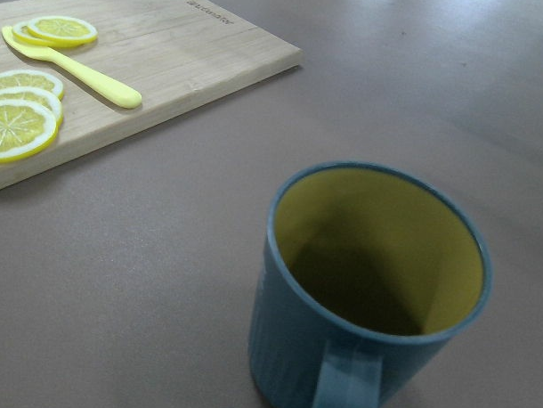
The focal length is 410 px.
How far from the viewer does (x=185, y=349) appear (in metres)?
0.21

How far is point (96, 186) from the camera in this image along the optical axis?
0.28m

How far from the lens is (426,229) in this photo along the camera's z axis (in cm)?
17.6

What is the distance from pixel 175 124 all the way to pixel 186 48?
0.10 m

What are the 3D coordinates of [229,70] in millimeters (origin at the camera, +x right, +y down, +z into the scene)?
(-39, -122, 380)

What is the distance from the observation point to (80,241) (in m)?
0.24

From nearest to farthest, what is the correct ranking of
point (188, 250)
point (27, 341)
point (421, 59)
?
point (27, 341)
point (188, 250)
point (421, 59)

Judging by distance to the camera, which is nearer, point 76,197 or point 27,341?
point 27,341

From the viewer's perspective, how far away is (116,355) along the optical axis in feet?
0.65

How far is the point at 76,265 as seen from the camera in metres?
0.23

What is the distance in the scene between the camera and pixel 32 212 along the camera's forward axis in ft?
0.83

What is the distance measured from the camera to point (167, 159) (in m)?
0.30

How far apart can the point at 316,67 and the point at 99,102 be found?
23.4cm

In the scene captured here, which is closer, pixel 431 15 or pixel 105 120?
pixel 105 120

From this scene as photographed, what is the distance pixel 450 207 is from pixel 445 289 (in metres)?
0.03

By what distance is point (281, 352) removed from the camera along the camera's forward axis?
154mm

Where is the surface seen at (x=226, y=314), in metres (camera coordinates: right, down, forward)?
(-0.024, 0.059, 0.223)

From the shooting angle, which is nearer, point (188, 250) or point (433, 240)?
point (433, 240)

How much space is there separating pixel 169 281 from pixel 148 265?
0.02 meters

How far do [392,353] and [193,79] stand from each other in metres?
0.30

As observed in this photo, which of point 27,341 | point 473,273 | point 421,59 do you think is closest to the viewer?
point 473,273

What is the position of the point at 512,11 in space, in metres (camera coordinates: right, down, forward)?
(0.412, -0.330, 0.708)

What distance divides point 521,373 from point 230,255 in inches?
6.84
